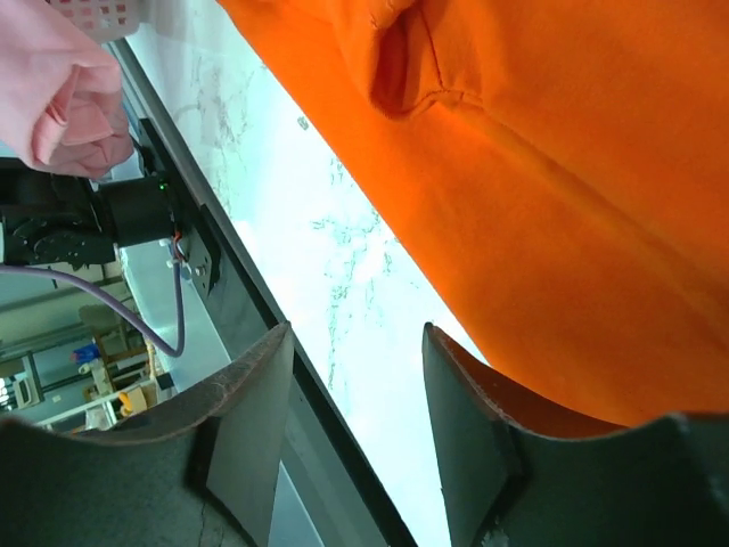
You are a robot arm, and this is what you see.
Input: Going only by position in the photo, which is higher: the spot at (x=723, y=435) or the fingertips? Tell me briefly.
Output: The fingertips are higher in the photo.
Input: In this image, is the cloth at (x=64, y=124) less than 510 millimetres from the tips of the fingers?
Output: yes
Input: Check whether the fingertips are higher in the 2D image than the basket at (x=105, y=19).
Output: No.
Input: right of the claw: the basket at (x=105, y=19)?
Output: no
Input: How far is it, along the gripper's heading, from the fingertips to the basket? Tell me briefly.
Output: Still 315 millimetres.
